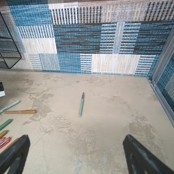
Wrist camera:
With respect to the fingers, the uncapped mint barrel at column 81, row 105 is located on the right.
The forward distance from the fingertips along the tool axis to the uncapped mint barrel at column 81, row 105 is 278 mm.
